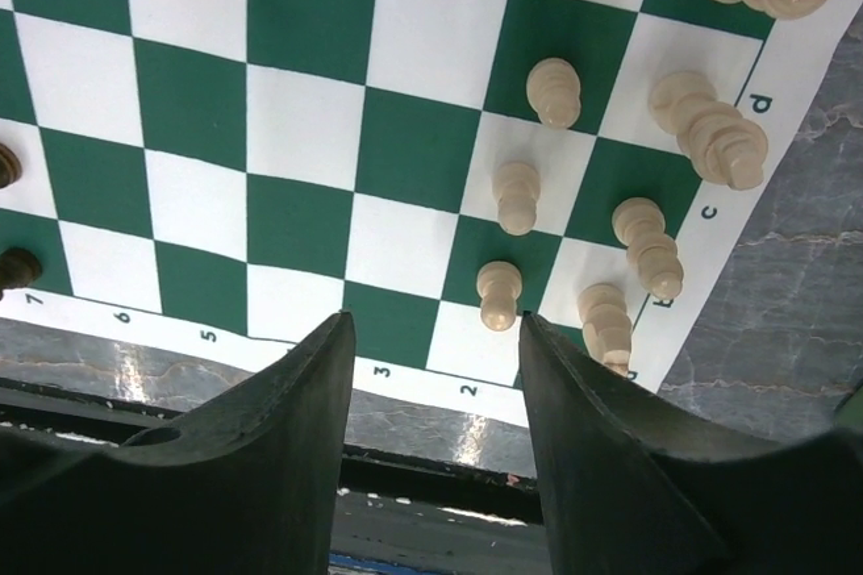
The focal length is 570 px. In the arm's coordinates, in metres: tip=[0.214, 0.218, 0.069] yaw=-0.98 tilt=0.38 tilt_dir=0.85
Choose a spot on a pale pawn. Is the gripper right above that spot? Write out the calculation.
Pale pawn: at (497, 278)
Going straight down, the gripper lands at: (453, 229)
Offset right in the picture: about 0.016 m
Offset up in the picture: about -0.014 m
Picture right, in the arm's axes = (cos(yaw), sin(yaw)) = (cos(-0.98), sin(-0.98)) = (0.557, -0.830)
Picture up, in the arm's axes = (-sin(yaw), cos(yaw)) = (0.830, 0.557)
Move = offset right * picture right + offset up * picture up = 0.016 * (0.557, -0.830) + (-0.014) * (0.830, 0.557) = (-0.003, -0.021) m
Goal = tip + move = (0.214, 0.218) + (-0.003, -0.021) = (0.211, 0.197) m
Length of the move = sqrt((-0.003)^2 + (-0.021)^2) = 0.021 m
Lined up (within 0.02 m)? 0.021 >= 0.02, so no
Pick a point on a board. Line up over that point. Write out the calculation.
Board: at (258, 111)
Going straight down, the gripper lands at: (453, 229)
Offset right in the picture: about -0.064 m
Offset up in the picture: about 0.042 m
Picture right, in the arm's axes = (cos(yaw), sin(yaw)) = (cos(-0.98), sin(-0.98)) = (0.557, -0.830)
Picture up, in the arm's axes = (-sin(yaw), cos(yaw)) = (0.830, 0.557)
Move = offset right * picture right + offset up * picture up = -0.064 * (0.557, -0.830) + 0.042 * (0.830, 0.557) = (-0.001, 0.077) m
Goal = tip + move = (0.214, 0.218) + (-0.001, 0.077) = (0.213, 0.295) m
Length of the move = sqrt((-0.001)^2 + 0.077^2) = 0.077 m
Already lined up (within 0.02 m)? 0.077 >= 0.02, so no
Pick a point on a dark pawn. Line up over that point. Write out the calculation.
Dark pawn: at (17, 269)
Going straight down, the gripper lands at: (453, 229)
Offset right in the picture: about -0.168 m
Offset up in the picture: about -0.019 m
Picture right, in the arm's axes = (cos(yaw), sin(yaw)) = (cos(-0.98), sin(-0.98)) = (0.557, -0.830)
Picture up, in the arm's axes = (-sin(yaw), cos(yaw)) = (0.830, 0.557)
Move = offset right * picture right + offset up * picture up = -0.168 * (0.557, -0.830) + (-0.019) * (0.830, 0.557) = (-0.109, 0.129) m
Goal = tip + move = (0.214, 0.218) + (-0.109, 0.129) = (0.105, 0.347) m
Length of the move = sqrt((-0.109)^2 + 0.129^2) = 0.169 m
Already lined up (within 0.02 m)? 0.169 >= 0.02, so no
